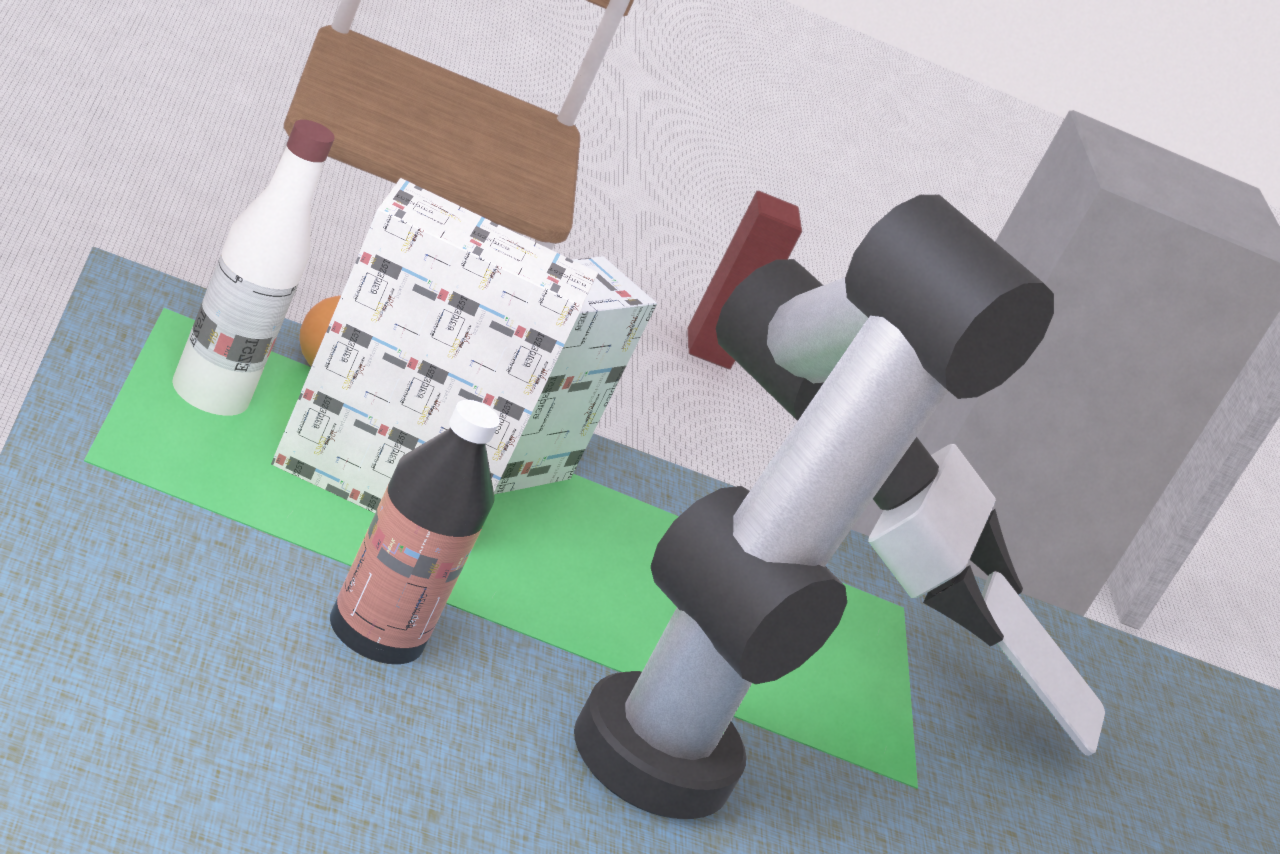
Estimate how far from the lens the bottle at (254, 282) is. Tell me briefly.
Answer: The camera depth at the bottle at (254, 282) is 1.72 m.
Estimate how far from the lens the box at (429, 343) is. Tell me briefly.
Answer: The camera depth at the box at (429, 343) is 1.69 m.
Estimate how far from the lens the phone at (1044, 665) is. Tell me briefly.
Answer: The camera depth at the phone at (1044, 665) is 1.86 m.
Estimate how far from the lens the point at (452, 466) is. Tell me briefly.
Answer: The camera depth at the point at (452, 466) is 1.55 m.
Estimate how far from the lens the point at (331, 445) is. Tell me briefly.
Answer: The camera depth at the point at (331, 445) is 1.74 m.
Estimate how far from the lens the point at (331, 308) is. Tell me briefly.
Answer: The camera depth at the point at (331, 308) is 1.86 m.
depth from camera for the point at (633, 644)
Use a full sentence.
Answer: From the lens, the point at (633, 644) is about 1.76 m away.
